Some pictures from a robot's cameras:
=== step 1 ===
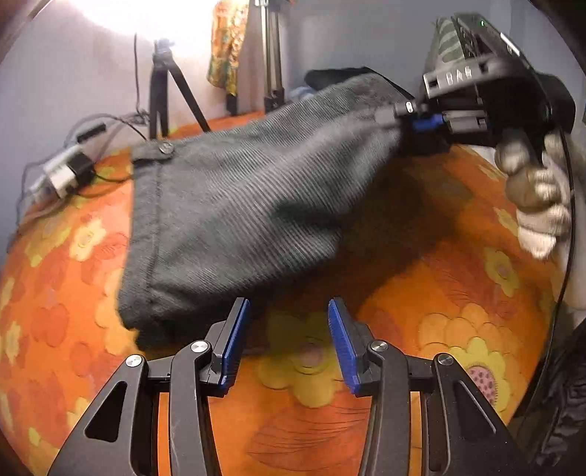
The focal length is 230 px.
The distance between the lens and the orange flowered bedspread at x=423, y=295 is 0.170 m.
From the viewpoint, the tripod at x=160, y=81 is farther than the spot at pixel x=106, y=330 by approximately 0.107 m.
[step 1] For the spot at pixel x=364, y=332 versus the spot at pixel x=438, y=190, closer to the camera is the spot at pixel x=364, y=332.
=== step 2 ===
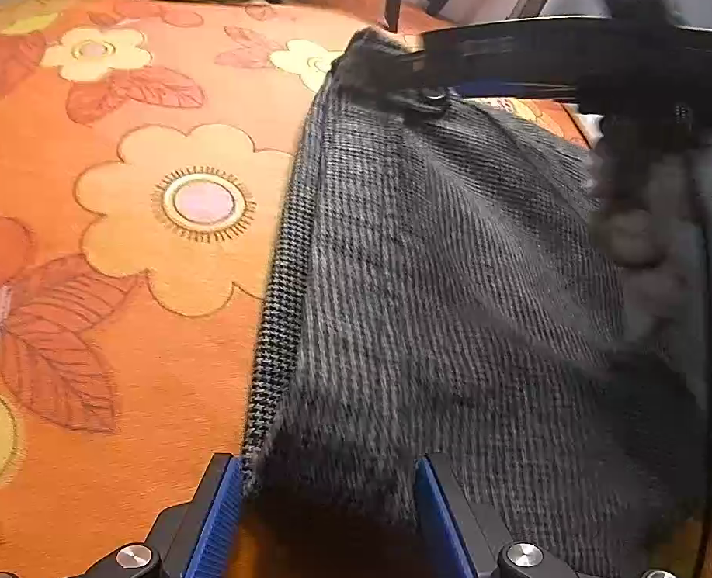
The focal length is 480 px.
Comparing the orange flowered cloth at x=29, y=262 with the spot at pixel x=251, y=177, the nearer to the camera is the orange flowered cloth at x=29, y=262.
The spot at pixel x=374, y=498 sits 0.107 m from the camera.
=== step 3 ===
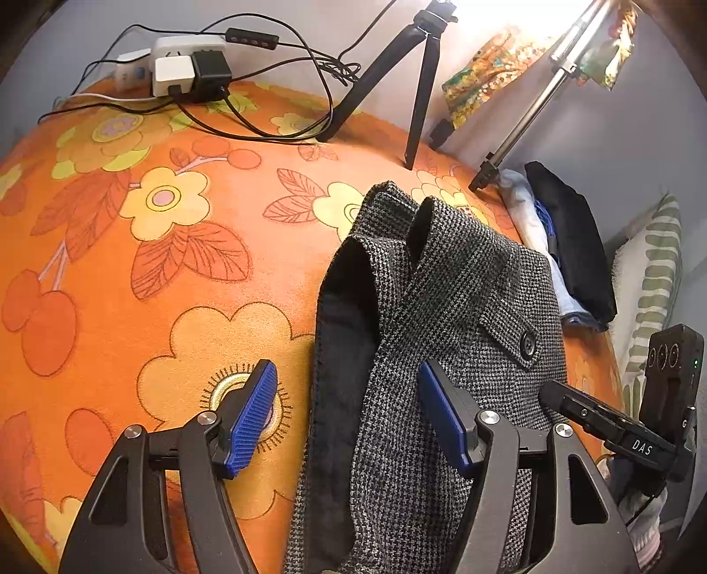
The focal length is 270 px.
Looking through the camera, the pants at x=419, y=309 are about 0.117 m away.
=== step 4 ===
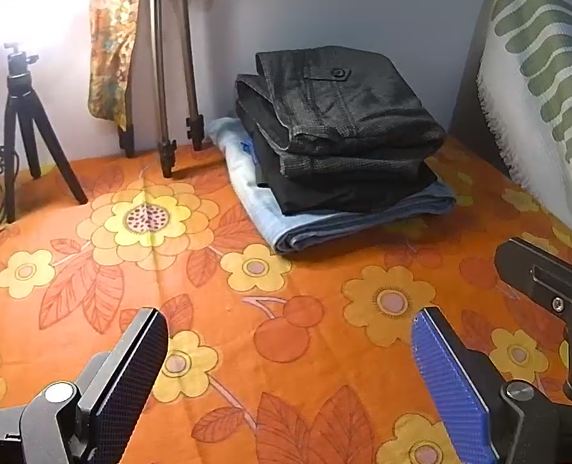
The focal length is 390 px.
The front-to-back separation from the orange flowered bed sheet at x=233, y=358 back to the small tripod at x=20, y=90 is 0.050 m.
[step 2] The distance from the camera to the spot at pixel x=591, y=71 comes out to 0.133 m.
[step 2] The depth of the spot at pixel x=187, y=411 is 0.135 m.
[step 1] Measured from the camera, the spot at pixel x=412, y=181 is 0.289 m away.
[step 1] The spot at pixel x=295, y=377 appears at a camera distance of 0.127 m.
